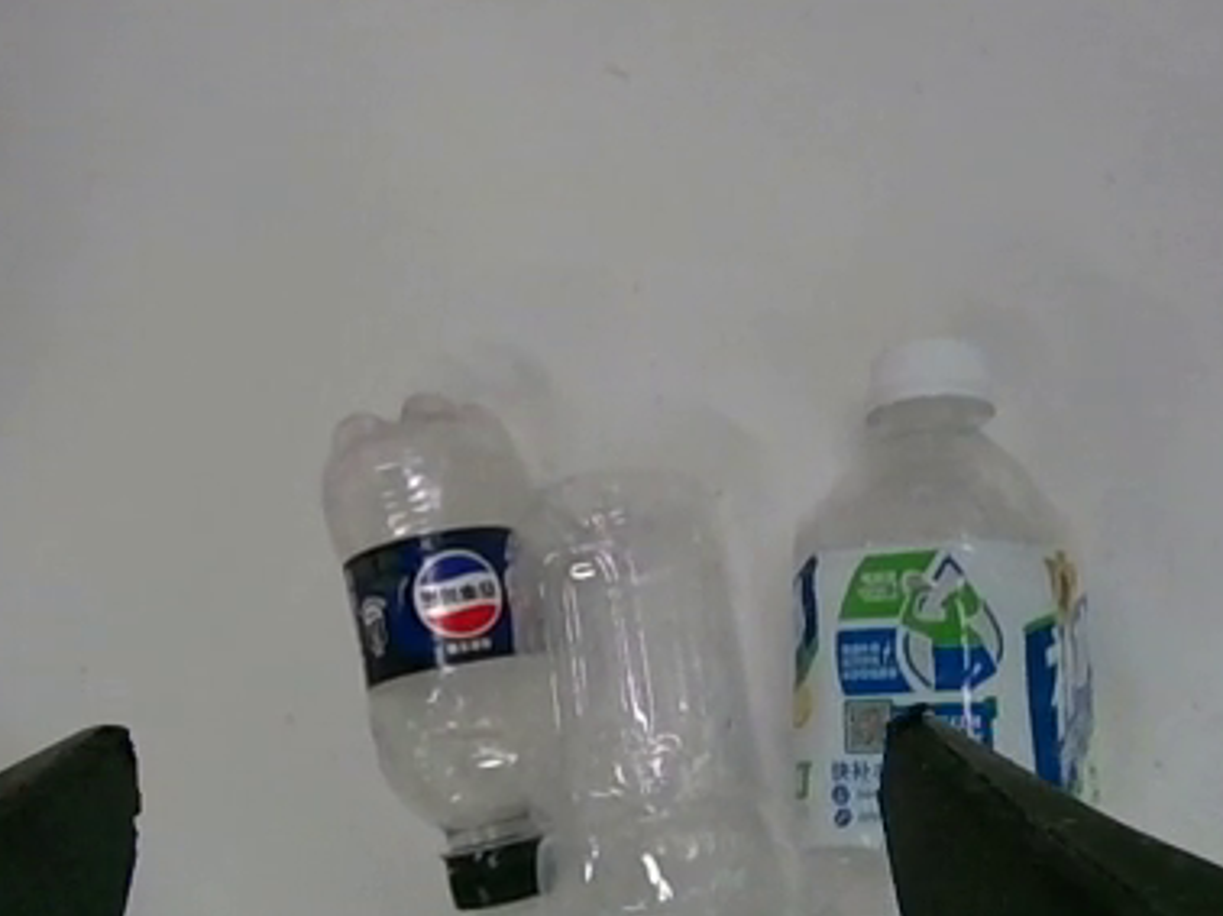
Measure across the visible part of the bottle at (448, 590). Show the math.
Physical span ≈ 15.6 cm
Edges: (408, 401), (514, 901)
Span in pixels = √((514 - 408)² + (901 - 401)²) = 511 px
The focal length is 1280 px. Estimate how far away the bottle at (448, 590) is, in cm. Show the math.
Depth = focal length × physical span / span in pixels = 1280 × 15.6 / 511 = 39.1 cm
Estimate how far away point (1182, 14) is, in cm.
35.4
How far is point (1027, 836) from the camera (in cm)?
10.4
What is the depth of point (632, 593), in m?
0.394
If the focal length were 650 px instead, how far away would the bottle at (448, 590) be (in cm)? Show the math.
Depth = focal length × physical span / span in pixels = 650 × 15.6 / 511 = 19.8 cm
